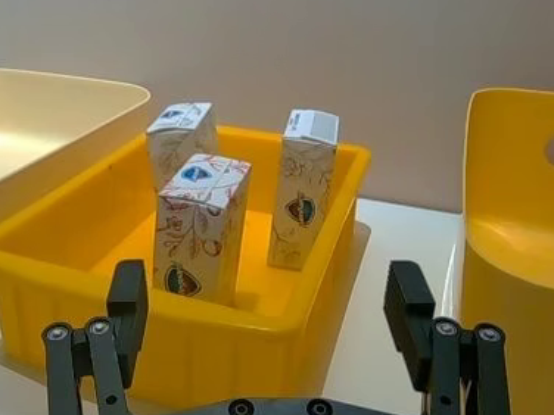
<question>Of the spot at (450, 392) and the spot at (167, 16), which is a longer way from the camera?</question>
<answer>the spot at (167, 16)</answer>
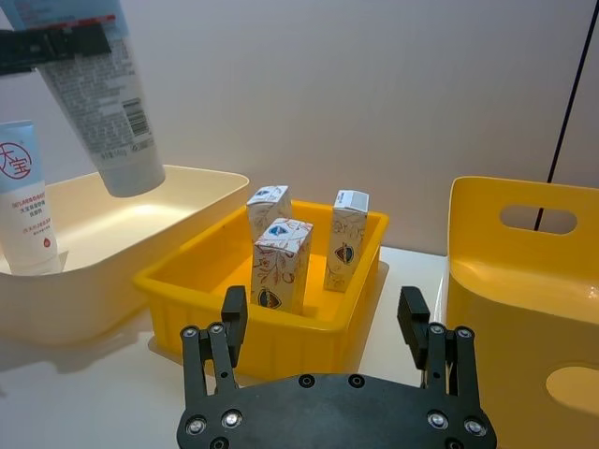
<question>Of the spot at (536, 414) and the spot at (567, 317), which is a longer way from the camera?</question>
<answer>the spot at (536, 414)</answer>
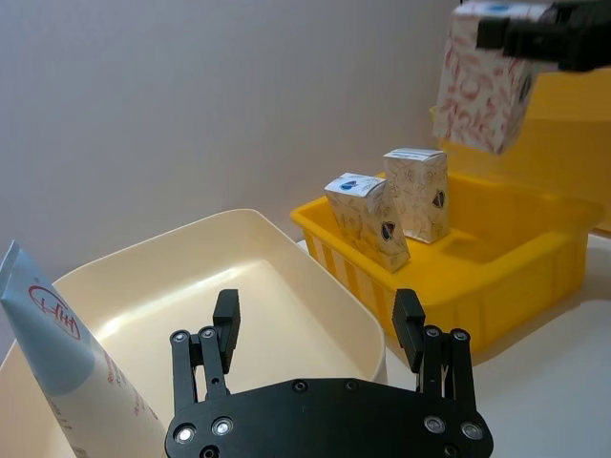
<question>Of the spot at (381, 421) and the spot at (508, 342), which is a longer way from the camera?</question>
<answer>the spot at (508, 342)</answer>
